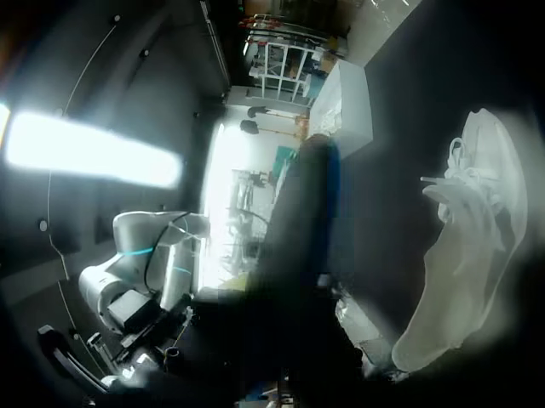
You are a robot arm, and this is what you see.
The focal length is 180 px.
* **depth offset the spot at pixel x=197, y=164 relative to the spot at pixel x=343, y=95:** 4.30 m
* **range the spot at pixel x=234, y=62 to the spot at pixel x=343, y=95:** 5.85 m
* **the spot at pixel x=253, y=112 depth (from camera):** 4.59 m
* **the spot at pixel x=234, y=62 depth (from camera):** 4.29 m
